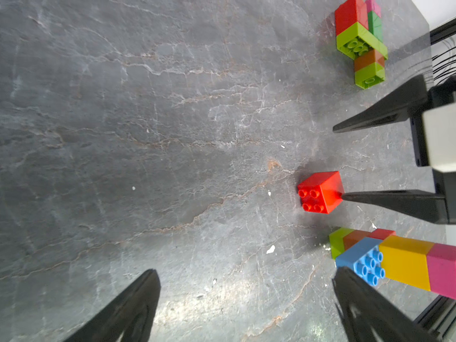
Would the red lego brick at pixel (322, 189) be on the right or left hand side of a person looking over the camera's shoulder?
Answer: Right
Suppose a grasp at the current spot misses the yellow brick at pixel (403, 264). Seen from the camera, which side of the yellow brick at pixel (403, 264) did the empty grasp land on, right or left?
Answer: Left
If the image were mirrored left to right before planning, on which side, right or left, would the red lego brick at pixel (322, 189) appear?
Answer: Left
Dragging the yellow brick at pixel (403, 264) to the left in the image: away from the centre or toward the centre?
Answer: Toward the centre
